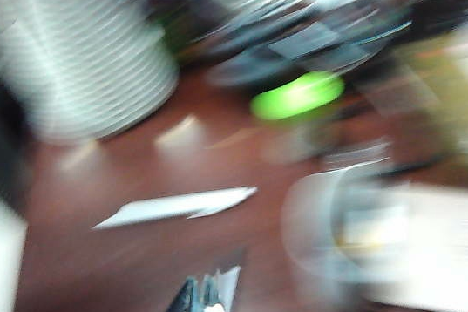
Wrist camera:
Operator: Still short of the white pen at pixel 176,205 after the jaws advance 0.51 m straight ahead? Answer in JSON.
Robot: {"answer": false}
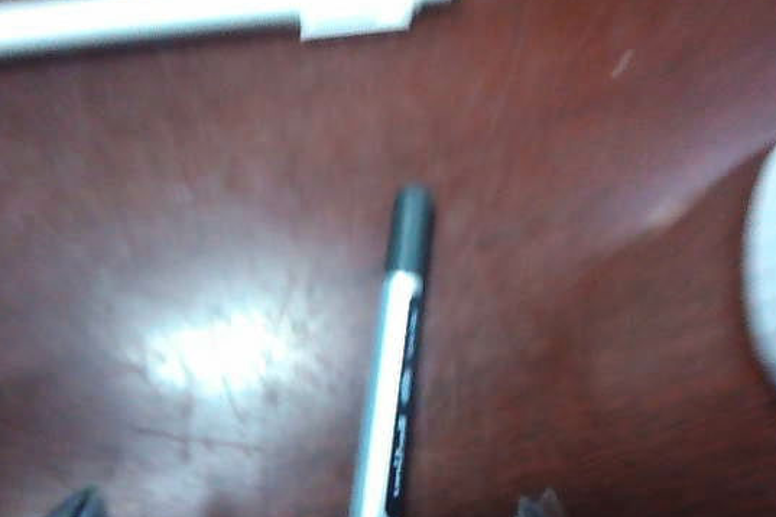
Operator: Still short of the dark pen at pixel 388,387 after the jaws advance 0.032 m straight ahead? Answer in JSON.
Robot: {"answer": true}
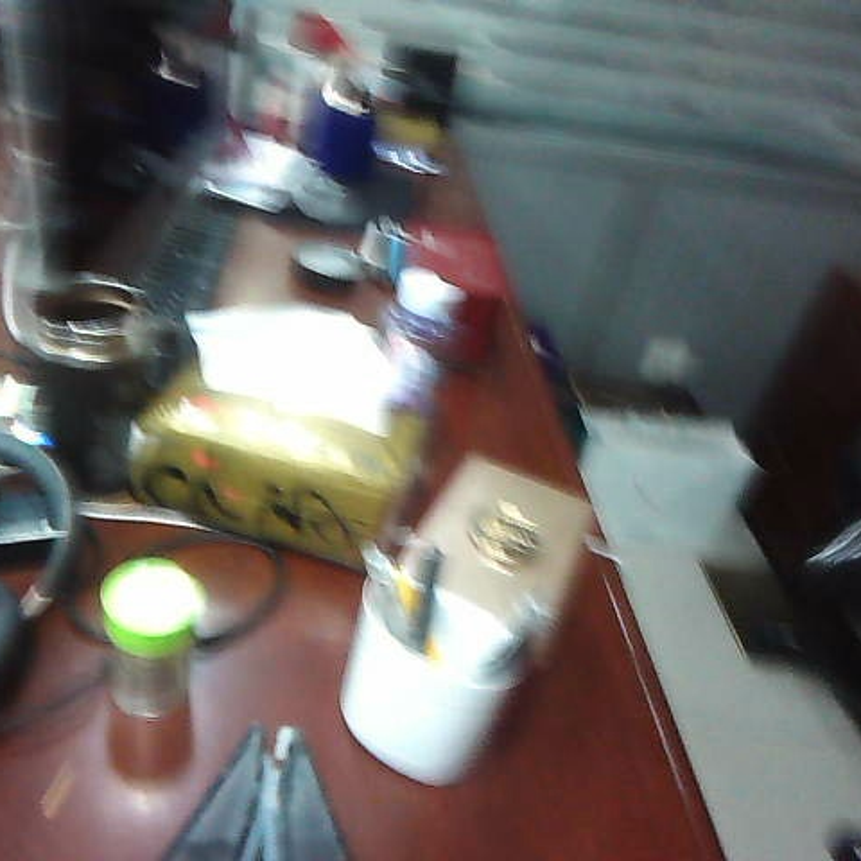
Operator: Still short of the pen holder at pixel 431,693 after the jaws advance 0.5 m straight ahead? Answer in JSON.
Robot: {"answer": false}
